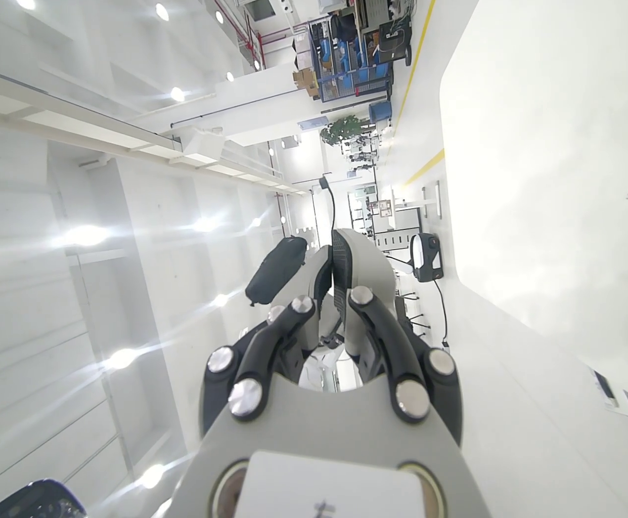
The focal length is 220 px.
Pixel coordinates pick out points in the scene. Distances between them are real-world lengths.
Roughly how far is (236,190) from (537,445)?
664.3 centimetres

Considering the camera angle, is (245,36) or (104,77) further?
(245,36)

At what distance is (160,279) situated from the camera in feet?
13.801

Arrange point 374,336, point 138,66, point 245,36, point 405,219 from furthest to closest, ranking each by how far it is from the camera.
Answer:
point 245,36
point 138,66
point 405,219
point 374,336

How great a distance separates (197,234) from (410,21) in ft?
16.788

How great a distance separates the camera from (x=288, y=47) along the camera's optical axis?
5668 mm

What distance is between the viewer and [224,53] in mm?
5287

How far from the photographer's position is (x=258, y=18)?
18.450 feet

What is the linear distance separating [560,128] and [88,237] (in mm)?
4988

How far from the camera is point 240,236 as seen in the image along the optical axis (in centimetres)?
600.5

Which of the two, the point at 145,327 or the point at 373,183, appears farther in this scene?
the point at 373,183

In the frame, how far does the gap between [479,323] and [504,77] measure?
237.9 centimetres

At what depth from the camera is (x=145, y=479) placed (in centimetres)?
381.9

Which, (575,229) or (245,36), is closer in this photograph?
(575,229)

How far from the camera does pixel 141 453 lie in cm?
389.6

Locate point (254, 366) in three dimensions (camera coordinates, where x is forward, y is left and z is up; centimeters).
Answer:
(7.4, 1.8, -3.4)

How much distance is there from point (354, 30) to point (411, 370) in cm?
496.9

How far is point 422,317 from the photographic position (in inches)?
171.50

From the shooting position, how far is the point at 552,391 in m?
1.266

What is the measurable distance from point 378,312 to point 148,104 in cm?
588.1

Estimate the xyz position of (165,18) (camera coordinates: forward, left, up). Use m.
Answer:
(4.108, 2.833, 4.645)

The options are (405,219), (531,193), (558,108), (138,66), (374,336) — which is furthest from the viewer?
(138,66)

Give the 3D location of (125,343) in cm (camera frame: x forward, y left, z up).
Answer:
(392.3, 297.1, -130.9)
